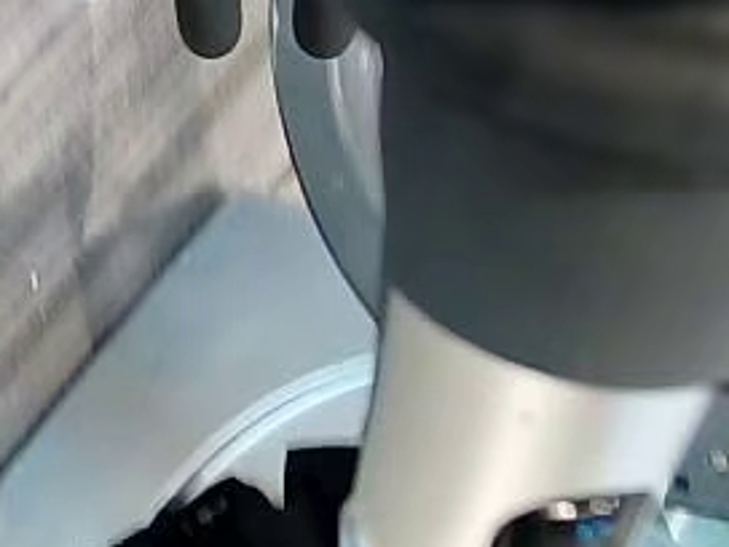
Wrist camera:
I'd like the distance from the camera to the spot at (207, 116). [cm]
That's 70.8 cm.

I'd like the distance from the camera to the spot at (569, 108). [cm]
That's 6.1 cm.

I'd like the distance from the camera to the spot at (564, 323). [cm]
That's 7.4 cm.

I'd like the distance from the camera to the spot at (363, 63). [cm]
That's 40.3 cm.

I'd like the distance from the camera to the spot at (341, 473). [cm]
That's 51.1 cm.

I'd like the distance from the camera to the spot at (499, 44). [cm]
That's 6.1 cm.

